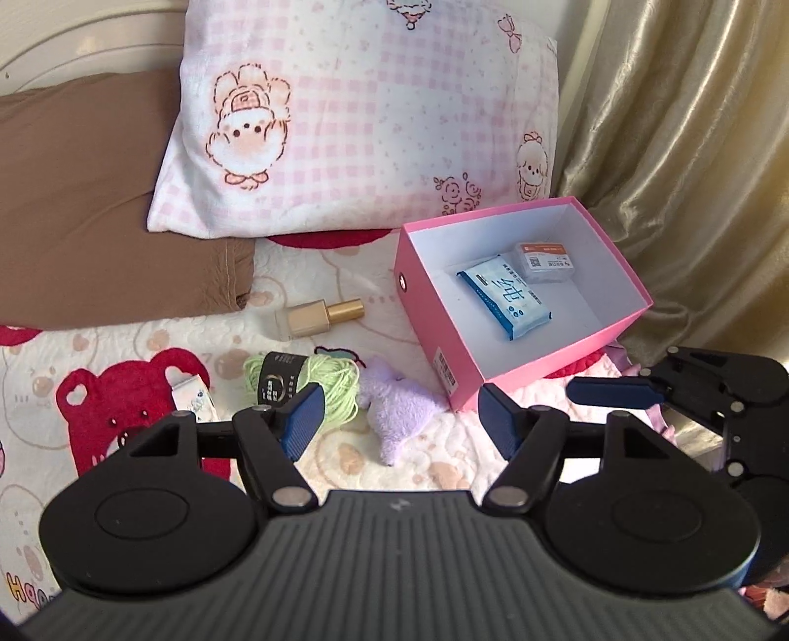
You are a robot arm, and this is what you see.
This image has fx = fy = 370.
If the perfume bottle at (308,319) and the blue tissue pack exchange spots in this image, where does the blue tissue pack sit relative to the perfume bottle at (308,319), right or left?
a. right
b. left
b. left
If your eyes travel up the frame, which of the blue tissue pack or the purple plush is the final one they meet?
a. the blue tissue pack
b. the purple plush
a. the blue tissue pack
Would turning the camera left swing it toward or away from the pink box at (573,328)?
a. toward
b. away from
b. away from
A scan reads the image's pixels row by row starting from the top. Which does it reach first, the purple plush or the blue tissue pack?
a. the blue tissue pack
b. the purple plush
a. the blue tissue pack
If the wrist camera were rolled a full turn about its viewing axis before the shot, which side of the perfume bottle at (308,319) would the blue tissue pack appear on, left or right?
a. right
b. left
a. right
